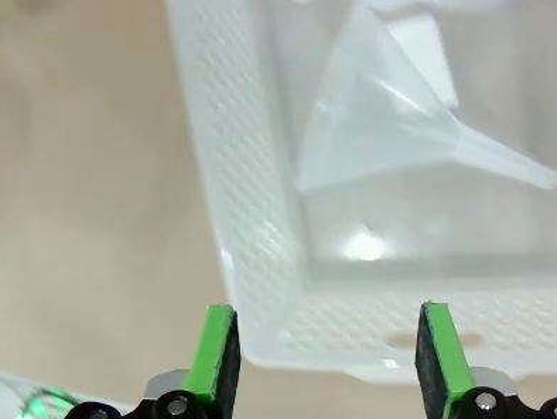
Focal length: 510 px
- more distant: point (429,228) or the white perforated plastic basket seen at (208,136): Point (429,228).
